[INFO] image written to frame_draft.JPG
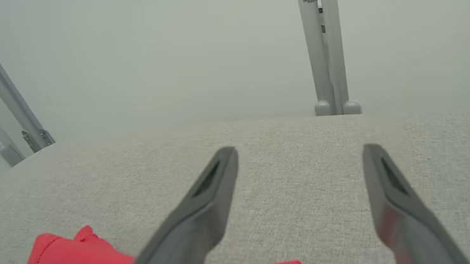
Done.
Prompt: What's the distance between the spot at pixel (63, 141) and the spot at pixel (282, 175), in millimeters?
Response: 490

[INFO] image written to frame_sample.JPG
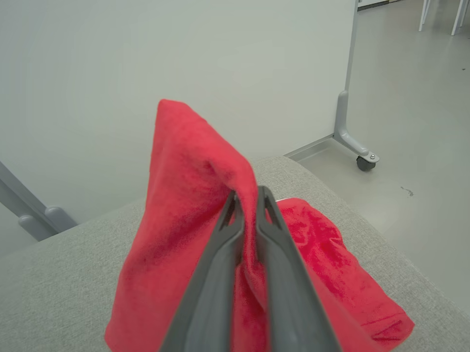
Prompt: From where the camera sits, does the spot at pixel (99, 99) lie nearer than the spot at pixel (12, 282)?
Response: no

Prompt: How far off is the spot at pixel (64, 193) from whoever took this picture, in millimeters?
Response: 622

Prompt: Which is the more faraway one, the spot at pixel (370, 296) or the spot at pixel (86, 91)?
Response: spot at pixel (86, 91)

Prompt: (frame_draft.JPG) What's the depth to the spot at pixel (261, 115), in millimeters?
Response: 820

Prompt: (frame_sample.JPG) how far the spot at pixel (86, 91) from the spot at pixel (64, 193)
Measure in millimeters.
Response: 274

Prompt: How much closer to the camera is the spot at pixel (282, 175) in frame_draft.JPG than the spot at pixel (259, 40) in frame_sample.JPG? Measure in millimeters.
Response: 306

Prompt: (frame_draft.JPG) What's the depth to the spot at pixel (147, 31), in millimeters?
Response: 819

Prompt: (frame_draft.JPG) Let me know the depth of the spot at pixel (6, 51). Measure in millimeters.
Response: 1063

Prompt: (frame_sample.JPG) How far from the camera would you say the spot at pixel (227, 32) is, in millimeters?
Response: 580

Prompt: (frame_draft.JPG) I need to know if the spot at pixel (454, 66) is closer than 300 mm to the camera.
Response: no

